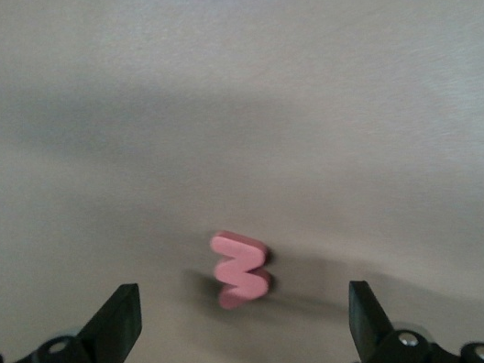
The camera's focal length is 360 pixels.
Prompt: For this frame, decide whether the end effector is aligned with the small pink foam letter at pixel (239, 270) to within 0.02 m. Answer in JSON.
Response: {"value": true}

